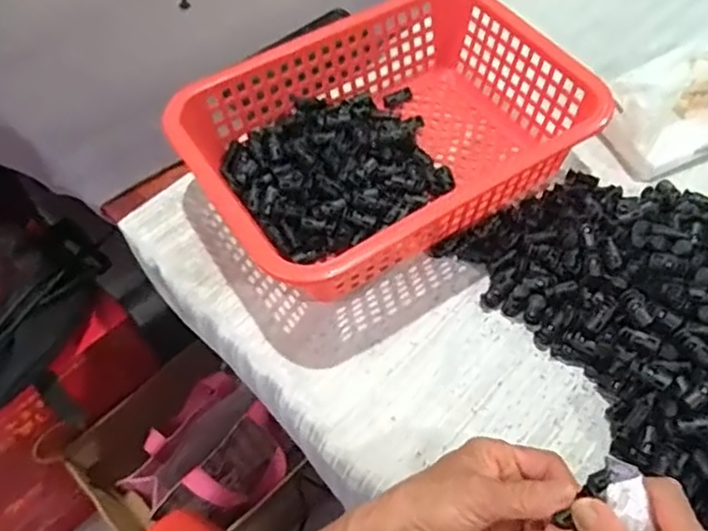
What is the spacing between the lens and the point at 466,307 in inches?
19.21

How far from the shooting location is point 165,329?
1.10 metres

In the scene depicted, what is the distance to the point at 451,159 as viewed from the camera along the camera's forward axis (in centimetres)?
56.1

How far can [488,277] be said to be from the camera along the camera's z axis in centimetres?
49.7

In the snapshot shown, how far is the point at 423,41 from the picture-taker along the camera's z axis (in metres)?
0.60

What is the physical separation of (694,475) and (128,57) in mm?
583

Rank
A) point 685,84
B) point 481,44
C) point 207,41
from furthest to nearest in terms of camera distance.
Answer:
point 207,41, point 481,44, point 685,84

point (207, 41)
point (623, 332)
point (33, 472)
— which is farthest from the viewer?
point (33, 472)

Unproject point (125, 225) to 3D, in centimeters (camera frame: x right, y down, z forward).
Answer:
(-18.5, -3.2, 55.5)

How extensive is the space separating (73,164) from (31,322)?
0.23 metres

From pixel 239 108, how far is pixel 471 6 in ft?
0.72

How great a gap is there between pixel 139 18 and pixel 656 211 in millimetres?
511

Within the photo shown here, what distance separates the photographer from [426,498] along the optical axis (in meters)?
0.37

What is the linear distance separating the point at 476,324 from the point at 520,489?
14.7 centimetres

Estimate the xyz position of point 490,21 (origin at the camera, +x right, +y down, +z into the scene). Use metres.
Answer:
(0.118, -0.209, 0.571)

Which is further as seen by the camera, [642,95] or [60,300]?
[60,300]

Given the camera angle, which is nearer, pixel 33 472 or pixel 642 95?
pixel 642 95

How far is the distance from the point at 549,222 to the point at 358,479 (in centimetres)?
23.7

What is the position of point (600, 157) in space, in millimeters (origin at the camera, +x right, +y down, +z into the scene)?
(212, -92, 558)

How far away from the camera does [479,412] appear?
439 mm

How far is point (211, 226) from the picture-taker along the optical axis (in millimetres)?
543

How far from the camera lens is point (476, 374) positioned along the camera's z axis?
0.46 metres
